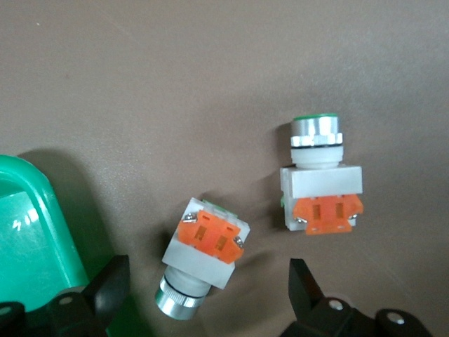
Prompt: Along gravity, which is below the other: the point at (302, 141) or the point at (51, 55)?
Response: The point at (51, 55).

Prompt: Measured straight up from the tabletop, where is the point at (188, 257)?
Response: 26mm.

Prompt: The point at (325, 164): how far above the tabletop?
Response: 27mm.

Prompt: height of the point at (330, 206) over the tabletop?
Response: 29mm.

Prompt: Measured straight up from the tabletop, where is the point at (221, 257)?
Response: 27mm.

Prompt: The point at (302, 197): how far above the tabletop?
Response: 29mm.

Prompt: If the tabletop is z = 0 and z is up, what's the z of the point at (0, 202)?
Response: 0mm.

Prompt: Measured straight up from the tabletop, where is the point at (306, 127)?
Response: 24mm.

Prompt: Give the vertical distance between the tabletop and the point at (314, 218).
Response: 28mm.

